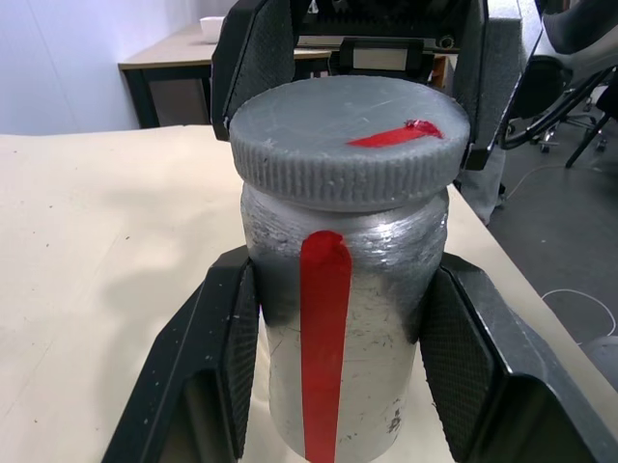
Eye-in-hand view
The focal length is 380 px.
<question>Distance from camera: which is greater, the spot at pixel (503, 275) or the jar at (338, 318)?</question>
<answer>The spot at pixel (503, 275).</answer>
